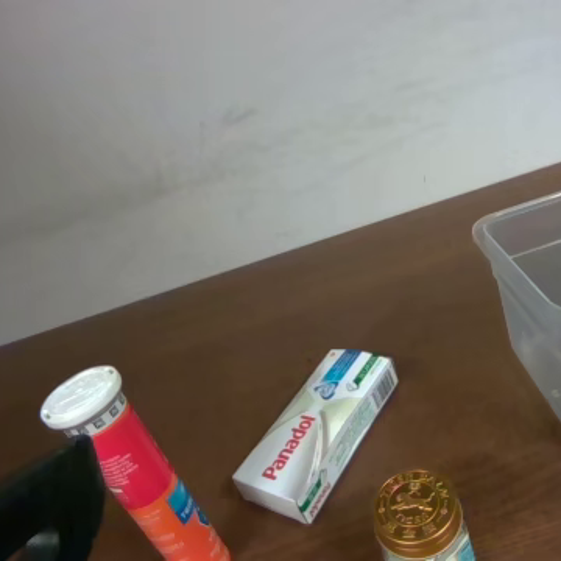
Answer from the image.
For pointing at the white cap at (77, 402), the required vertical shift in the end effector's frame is down.
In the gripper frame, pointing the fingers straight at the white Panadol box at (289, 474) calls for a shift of 1.4 inches to the left and 6.0 inches down.
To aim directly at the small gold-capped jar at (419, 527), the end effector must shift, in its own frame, down.
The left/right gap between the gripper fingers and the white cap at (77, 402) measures 4.3 inches to the left.
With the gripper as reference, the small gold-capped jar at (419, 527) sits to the right.
